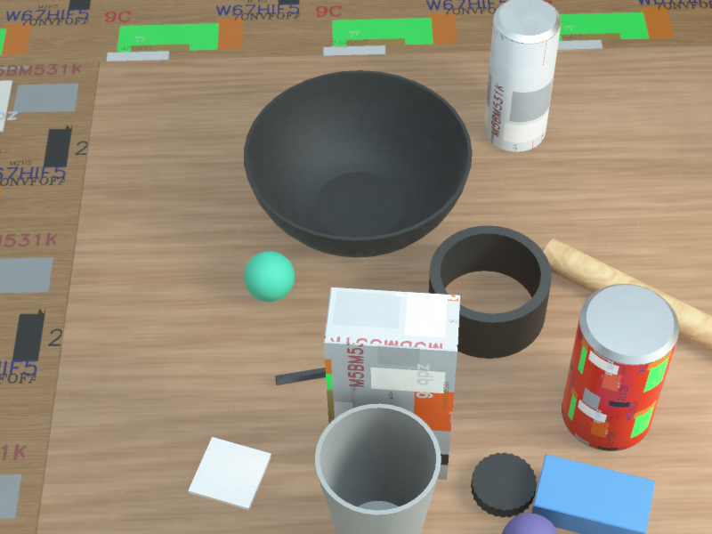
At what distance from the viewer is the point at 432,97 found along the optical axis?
1103 millimetres

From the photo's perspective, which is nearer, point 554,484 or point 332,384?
point 332,384

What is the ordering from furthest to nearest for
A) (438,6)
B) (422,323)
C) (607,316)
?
(438,6), (607,316), (422,323)

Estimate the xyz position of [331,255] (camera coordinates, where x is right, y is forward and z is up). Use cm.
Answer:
(-2.0, 108.9, 0.9)

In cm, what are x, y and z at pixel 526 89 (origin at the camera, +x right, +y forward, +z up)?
(13.8, 108.9, 14.4)

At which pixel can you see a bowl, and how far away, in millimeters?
[358,162], 1142 millimeters

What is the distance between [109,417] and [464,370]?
268 mm

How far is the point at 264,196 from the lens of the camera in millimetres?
1078

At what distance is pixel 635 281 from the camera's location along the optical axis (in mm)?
1038

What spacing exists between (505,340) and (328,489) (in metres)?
0.230

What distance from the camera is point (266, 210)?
1037mm

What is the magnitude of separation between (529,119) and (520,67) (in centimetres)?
6.2

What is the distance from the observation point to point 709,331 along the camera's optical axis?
1.010 metres

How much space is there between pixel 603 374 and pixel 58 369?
0.413 meters

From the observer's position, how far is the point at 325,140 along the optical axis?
1.138 meters

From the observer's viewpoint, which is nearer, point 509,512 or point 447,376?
point 447,376

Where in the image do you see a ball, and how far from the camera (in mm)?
(269, 276), 1032 mm

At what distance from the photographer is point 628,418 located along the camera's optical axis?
3.072ft

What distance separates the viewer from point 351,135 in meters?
1.142
